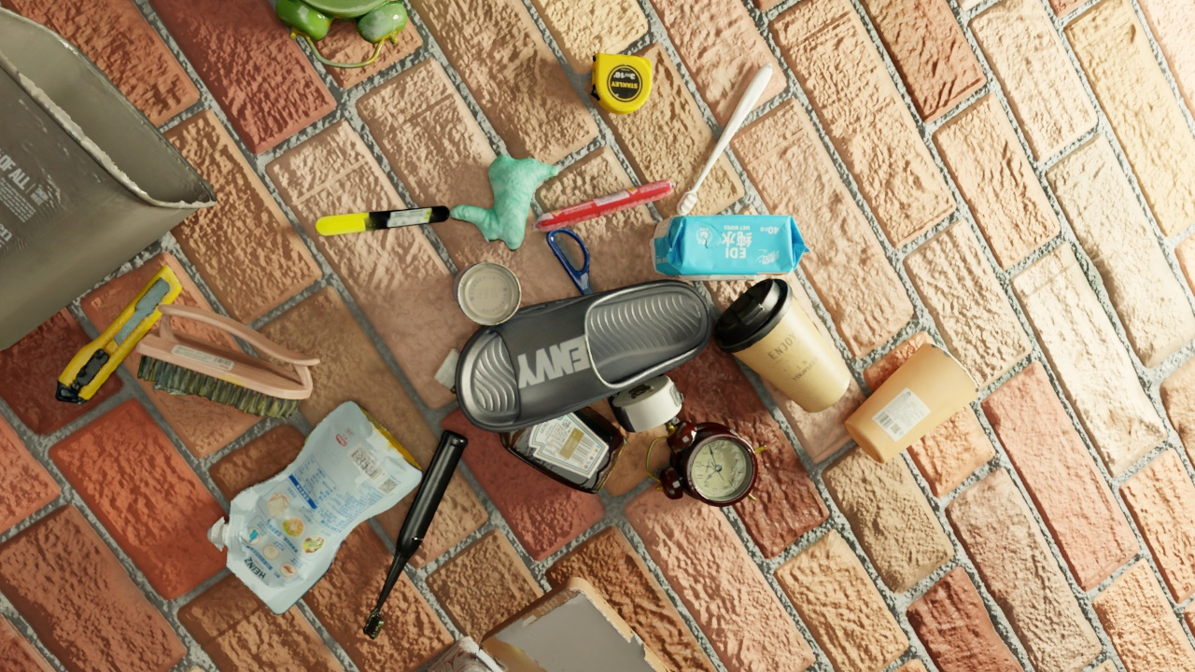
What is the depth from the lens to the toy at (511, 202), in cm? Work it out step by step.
Opposite edges: (530, 158), (487, 241)
Real span parallel to the image plane ≈ 9.0 cm
Apparent span = sqrt((530 - 487)^2 + (241 - 158)^2) = 93 px
Focal length ≈ 860 px
Depth = focal length * real span / apparent span = 860 * 9.0 / 93 = 83.2 cm
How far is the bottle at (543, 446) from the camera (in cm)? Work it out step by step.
Opposite edges: (435, 375), (615, 464)
Real span parallel to the image plane ≈ 19.5 cm
Apparent span = sqrt((615 - 435)^2 + (464 - 375)^2) = 201 px
Depth = focal length * real span / apparent span = 860 * 19.5 / 201 = 83.4 cm
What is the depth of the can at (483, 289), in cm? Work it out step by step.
Opposite edges: (453, 293), (521, 293)
Real span parallel to the image plane ≈ 6.1 cm
Apparent span = 521 - 453 = 68 px
Depth = focal length * real span / apparent span = 860 * 6.1 / 68 = 77.1 cm
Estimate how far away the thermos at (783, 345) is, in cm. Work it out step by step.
Opposite edges: (740, 295), (827, 408)
Real span parallel to the image plane ≈ 14.4 cm
Apparent span = sqrt((827 - 740)^2 + (408 - 295)^2) = 143 px
Depth = focal length * real span / apparent span = 860 * 14.4 / 143 = 86.6 cm
